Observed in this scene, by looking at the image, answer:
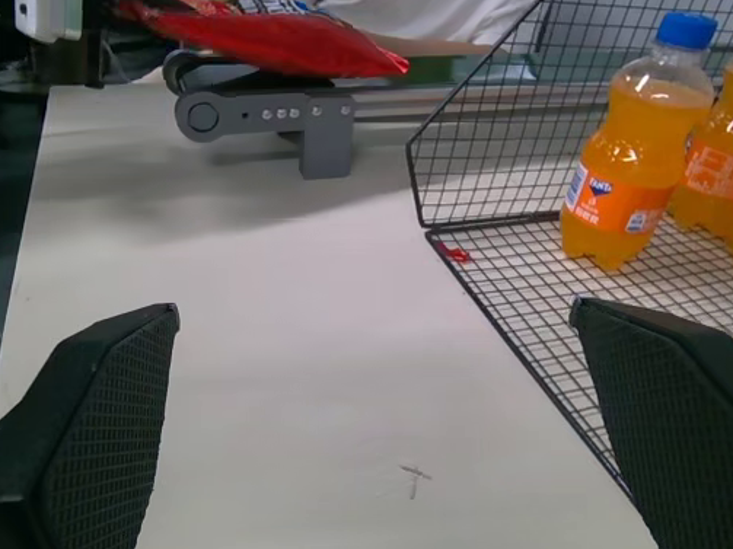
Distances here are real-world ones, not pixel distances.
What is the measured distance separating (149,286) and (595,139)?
300 mm

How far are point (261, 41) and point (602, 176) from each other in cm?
25.2

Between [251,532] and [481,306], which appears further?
[481,306]

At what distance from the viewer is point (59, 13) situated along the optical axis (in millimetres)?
331

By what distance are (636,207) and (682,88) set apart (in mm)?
75

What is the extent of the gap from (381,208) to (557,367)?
0.624 feet

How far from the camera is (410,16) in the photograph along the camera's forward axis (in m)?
0.956

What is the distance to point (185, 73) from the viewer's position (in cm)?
46.8

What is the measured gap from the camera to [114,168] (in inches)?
18.36

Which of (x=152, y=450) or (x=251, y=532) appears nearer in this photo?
(x=152, y=450)

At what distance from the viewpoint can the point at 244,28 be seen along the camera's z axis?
405 millimetres

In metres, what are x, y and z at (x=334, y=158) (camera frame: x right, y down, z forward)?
(-0.027, -0.097, 0.482)

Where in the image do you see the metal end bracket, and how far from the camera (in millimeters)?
[264, 120], 438 millimeters

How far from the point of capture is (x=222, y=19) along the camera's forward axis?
39.6 centimetres

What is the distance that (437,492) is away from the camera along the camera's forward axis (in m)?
0.252

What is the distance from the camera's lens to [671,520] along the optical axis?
0.254 feet

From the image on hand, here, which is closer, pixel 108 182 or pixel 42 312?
pixel 42 312

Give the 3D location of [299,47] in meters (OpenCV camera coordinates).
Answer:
(-0.050, -0.169, 0.428)
